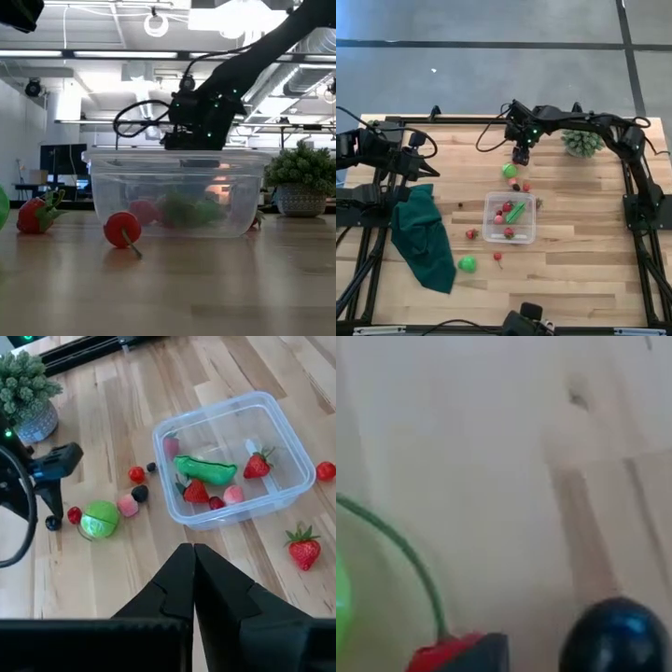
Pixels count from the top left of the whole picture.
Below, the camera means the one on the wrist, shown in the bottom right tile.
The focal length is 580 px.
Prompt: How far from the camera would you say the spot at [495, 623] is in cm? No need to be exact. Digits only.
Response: 14

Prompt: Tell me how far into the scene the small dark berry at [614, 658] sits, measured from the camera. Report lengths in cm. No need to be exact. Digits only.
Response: 11

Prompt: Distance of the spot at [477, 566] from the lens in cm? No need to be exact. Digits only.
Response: 14

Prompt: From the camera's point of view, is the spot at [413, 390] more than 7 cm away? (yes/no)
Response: yes

